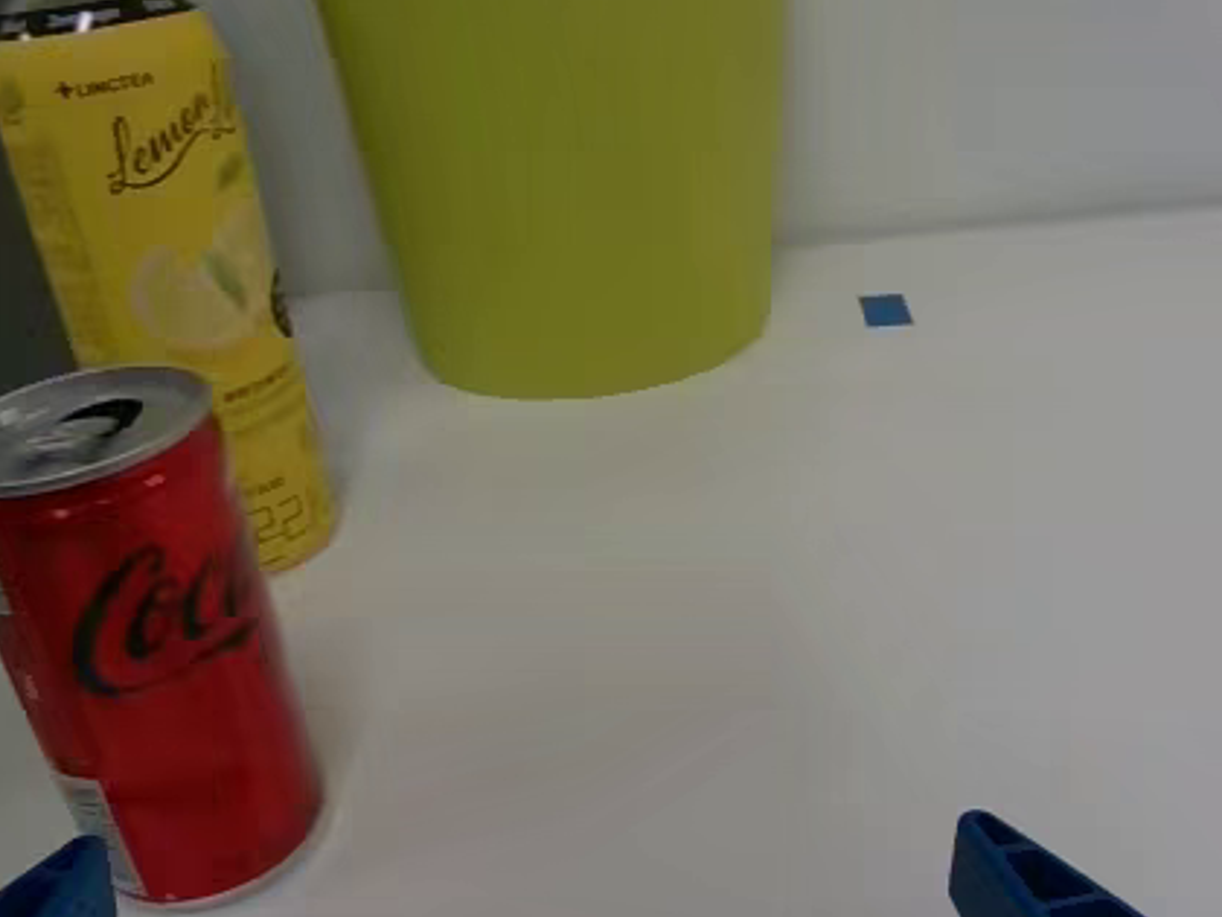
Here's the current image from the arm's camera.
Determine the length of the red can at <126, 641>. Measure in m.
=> 0.111 metres
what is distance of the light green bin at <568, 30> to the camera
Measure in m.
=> 0.381 metres
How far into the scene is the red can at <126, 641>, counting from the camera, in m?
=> 0.205 metres
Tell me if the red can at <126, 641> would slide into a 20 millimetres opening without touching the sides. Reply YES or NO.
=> NO
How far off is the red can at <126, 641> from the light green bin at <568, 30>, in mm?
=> 270 millimetres
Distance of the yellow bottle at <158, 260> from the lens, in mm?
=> 306 millimetres
